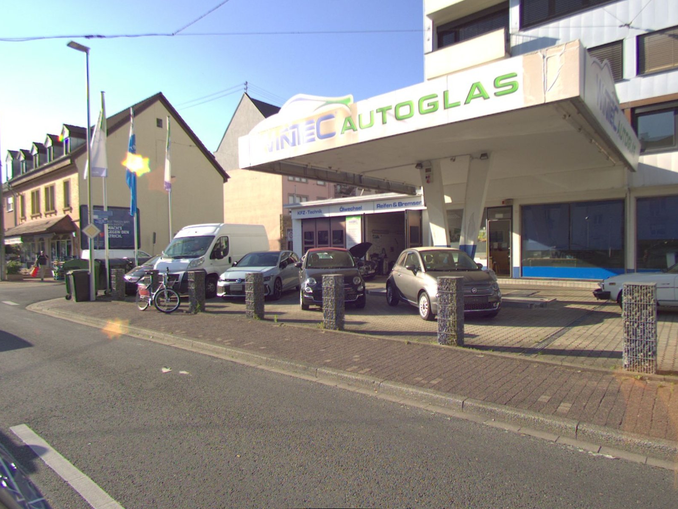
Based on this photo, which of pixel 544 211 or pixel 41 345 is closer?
pixel 41 345

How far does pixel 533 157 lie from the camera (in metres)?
12.3

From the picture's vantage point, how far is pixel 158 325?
29.4ft

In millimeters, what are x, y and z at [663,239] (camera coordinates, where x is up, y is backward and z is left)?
(486, -13634, -10444)

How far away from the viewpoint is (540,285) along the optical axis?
1538cm

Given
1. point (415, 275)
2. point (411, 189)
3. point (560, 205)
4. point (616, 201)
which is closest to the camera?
point (415, 275)

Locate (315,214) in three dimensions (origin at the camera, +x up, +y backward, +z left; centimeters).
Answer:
(219, -2403, 133)

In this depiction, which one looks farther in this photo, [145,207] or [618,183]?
[145,207]

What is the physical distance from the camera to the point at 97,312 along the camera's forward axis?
1160cm

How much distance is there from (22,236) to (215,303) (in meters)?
25.8

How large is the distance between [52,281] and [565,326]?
29.3 m

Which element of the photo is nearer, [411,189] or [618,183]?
[618,183]

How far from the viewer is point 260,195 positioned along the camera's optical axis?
42.9 m

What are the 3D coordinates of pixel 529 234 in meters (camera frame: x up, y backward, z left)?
(0.76, -16.31, -7.33)

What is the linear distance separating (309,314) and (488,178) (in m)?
6.05

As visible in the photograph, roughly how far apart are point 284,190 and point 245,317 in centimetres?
3235

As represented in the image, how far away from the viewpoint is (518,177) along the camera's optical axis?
1579 cm

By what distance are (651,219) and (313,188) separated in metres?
33.7

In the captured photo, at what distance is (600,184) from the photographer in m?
14.1

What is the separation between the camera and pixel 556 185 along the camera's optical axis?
15.0 m

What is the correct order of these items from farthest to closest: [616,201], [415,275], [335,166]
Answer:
[616,201], [335,166], [415,275]

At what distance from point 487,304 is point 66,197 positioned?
30.3 m

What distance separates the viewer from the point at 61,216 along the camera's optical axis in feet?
96.1
